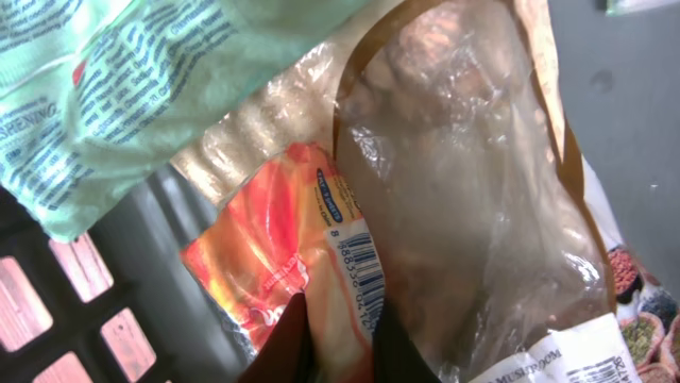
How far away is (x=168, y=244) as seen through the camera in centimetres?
13.9

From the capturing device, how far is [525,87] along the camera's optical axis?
0.101 meters

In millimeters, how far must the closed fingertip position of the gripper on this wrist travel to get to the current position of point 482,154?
64

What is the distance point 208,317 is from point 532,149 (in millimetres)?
141

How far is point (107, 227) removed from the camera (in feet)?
0.425

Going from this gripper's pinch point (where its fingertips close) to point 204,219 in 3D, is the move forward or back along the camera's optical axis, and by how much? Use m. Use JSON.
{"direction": "forward", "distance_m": 0.040}

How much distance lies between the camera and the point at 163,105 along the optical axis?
0.077m

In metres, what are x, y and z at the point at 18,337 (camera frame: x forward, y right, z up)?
(0.099, -0.094, -0.042)

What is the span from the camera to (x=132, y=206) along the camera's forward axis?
0.434 feet

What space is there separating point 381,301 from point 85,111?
0.264 feet

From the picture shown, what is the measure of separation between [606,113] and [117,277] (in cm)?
17.9

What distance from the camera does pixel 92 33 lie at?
0.261 feet

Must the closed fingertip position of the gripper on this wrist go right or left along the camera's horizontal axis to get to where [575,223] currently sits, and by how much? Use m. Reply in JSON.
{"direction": "right", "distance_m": 0.069}

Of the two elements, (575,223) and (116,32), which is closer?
(116,32)

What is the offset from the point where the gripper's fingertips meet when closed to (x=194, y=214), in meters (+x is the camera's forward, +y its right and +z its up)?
(0.040, -0.056, 0.025)

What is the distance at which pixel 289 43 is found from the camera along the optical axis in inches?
3.01

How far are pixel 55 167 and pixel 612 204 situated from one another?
6.37 inches

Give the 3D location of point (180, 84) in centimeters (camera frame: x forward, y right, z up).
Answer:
(7.5, -3.5, 2.3)

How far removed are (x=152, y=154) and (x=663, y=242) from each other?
16.1 centimetres

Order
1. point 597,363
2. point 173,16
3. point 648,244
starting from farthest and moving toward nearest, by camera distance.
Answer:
point 648,244 > point 597,363 > point 173,16

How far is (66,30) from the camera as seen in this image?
0.082m

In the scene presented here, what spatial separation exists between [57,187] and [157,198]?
5.0 cm

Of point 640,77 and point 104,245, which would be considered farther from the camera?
point 104,245

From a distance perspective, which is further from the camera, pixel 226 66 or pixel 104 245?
pixel 104 245

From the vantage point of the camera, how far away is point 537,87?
3.98 inches

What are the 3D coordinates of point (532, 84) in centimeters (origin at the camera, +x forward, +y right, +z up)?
(10.1, 5.6, 3.2)

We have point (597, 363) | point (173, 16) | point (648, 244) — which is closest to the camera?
point (173, 16)
